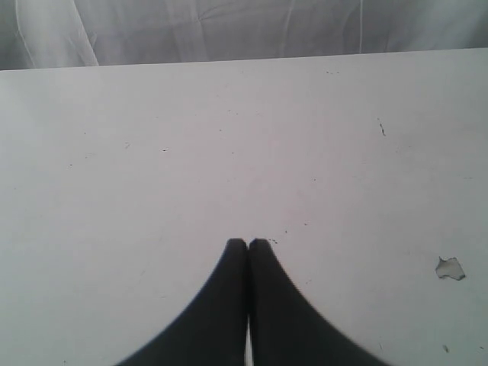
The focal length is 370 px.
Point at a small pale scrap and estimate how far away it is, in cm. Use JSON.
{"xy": [447, 268], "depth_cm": 29.7}
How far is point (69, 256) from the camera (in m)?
0.338
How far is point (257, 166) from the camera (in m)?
0.425
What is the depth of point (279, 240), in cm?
33.3
